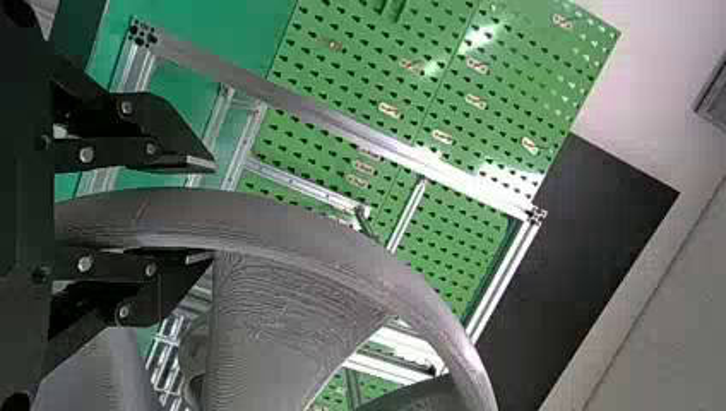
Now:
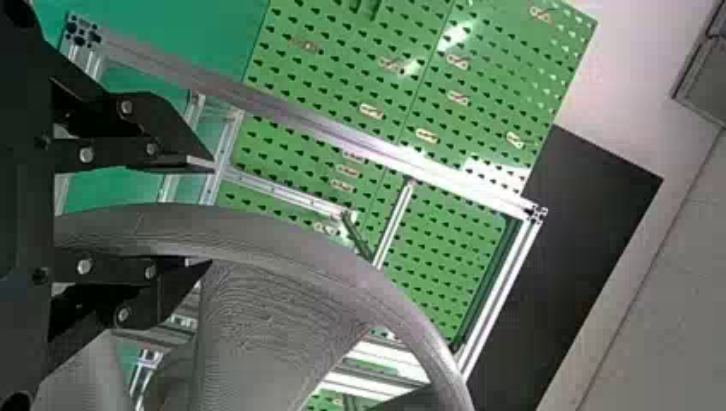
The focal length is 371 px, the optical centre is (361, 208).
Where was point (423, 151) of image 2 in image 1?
[438, 152]
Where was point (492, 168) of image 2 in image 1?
[505, 172]
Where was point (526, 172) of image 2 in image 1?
[539, 177]
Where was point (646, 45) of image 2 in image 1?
[670, 57]
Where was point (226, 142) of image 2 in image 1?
[249, 134]
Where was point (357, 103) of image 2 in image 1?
[376, 102]
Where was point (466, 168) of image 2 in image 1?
[480, 171]
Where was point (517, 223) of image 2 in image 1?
[518, 224]
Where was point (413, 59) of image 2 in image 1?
[433, 61]
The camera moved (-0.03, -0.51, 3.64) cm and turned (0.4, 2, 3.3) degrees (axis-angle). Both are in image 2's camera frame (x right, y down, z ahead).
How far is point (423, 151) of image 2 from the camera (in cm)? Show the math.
Match in image 1: (438, 152)
Lens distortion: small
Corrected for the turn = (438, 152) rotated by (-0.4, -2, -3.3) degrees = (421, 151)
Shift in x = 421 - 423 = -2 px, too small to triangulate
Depth ~ 122.1 cm
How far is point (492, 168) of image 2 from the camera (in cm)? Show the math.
Match in image 1: (505, 172)
Lens distortion: small
Corrected for the turn = (505, 172) rotated by (-0.4, -2, -3.3) degrees = (488, 167)
Shift in x = 488 - 492 = -4 px, too small to triangulate
Depth ~ 128.5 cm
